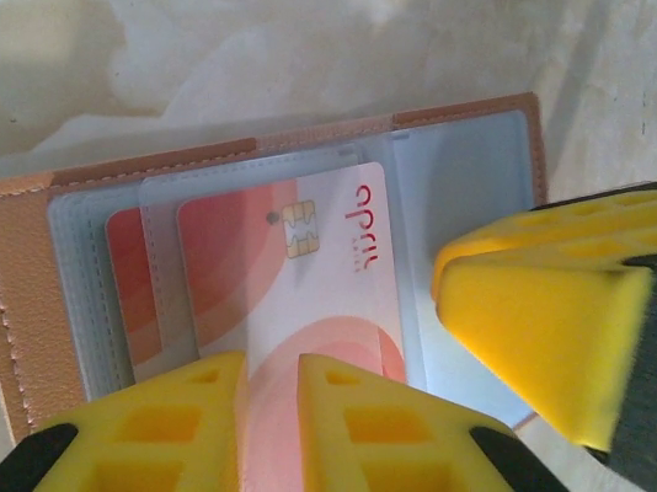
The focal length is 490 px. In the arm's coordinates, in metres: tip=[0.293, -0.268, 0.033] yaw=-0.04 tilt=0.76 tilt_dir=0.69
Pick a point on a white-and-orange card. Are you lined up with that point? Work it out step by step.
White-and-orange card: at (289, 263)
Where the gripper would land if it went straight down: (256, 369)
Gap right in the image ~ 0.007 m
Gap up in the image ~ 0.021 m
Image right, in the arm's axes = (cos(yaw), sin(yaw)) = (cos(-0.04), sin(-0.04)) = (0.999, -0.040)
Image up, in the arm's axes = (-sin(yaw), cos(yaw)) = (0.040, 0.999)
Move = gap right * image right + gap up * image up = 0.007 * (0.999, -0.040) + 0.021 * (0.040, 0.999) = (0.008, 0.021) m
Goal = tip + move = (0.293, -0.268) + (0.008, 0.021) = (0.301, -0.247) m
Length of the move = sqrt(0.008**2 + 0.021**2) = 0.022 m
Lined up (within 0.02 m)? 0.022 >= 0.02, so no
